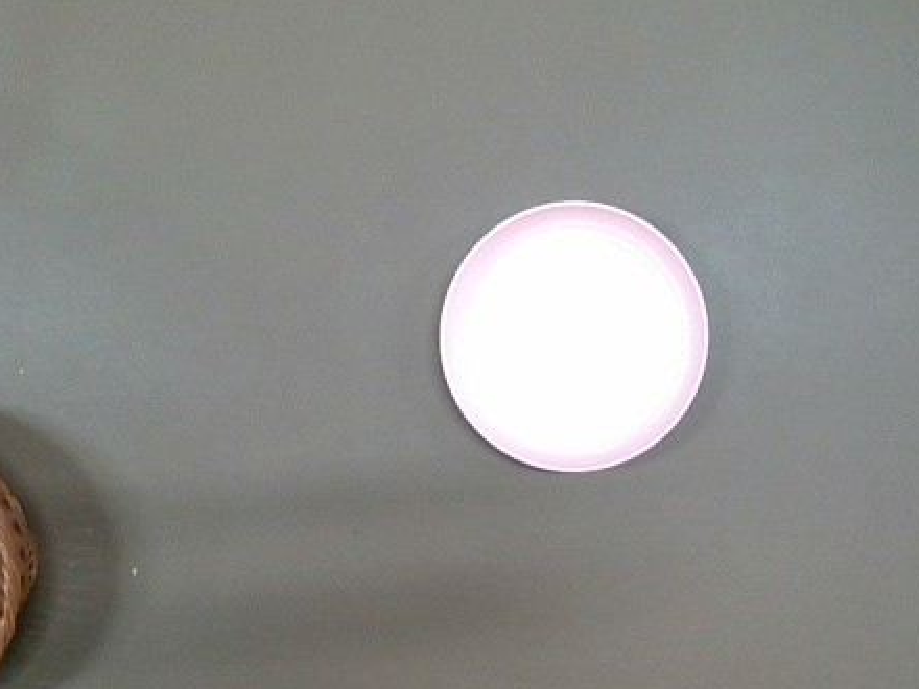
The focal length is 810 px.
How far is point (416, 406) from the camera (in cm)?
61.9
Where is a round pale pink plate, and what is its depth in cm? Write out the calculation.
Pixel: (575, 314)
Endpoints: (574, 201), (574, 470)
Size in the image = 470 - 201 = 269 px
True size ~ 19.5 cm
Depth = focal length * true size / size in the image = 810 * 19.5 / 269 = 58.7 cm
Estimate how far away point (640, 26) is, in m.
0.58
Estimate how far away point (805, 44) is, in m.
0.58
